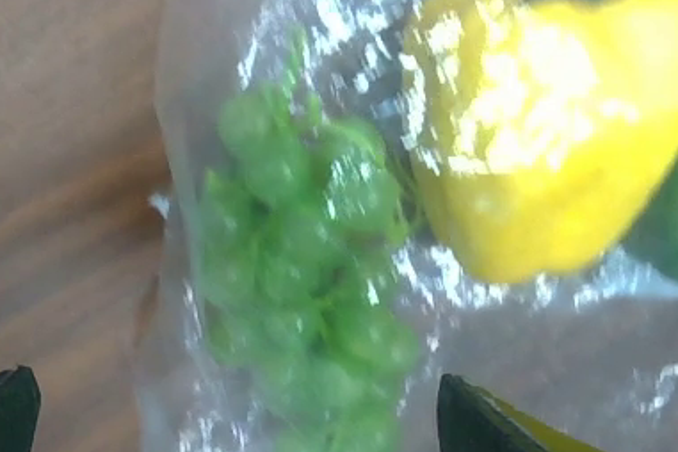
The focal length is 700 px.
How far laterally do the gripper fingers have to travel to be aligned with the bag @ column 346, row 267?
29 mm to the right
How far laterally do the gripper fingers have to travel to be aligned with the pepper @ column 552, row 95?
76 mm to the right
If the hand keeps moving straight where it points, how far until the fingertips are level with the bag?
54 mm
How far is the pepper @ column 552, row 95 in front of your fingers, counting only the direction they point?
62 mm
